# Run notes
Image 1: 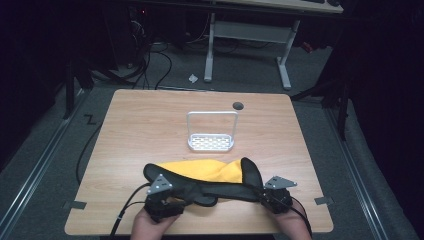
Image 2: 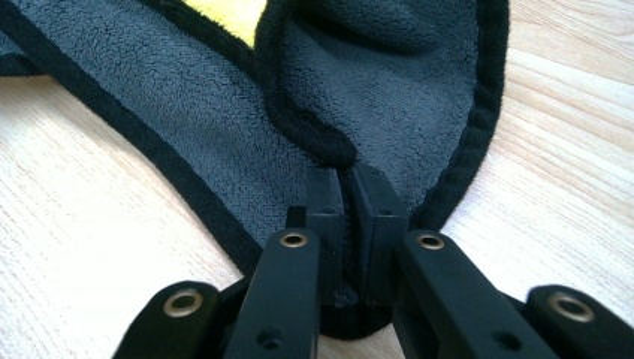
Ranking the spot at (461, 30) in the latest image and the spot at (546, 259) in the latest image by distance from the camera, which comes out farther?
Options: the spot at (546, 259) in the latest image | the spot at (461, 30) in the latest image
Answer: the spot at (461, 30) in the latest image
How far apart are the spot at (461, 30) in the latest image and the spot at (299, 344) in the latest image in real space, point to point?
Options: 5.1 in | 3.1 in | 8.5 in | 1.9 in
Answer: 5.1 in
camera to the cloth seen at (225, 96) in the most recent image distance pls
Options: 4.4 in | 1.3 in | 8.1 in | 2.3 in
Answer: 4.4 in
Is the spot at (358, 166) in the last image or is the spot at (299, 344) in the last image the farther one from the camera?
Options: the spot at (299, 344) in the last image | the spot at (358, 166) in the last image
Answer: the spot at (358, 166) in the last image
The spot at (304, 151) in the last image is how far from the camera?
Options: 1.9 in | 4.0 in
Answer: 4.0 in
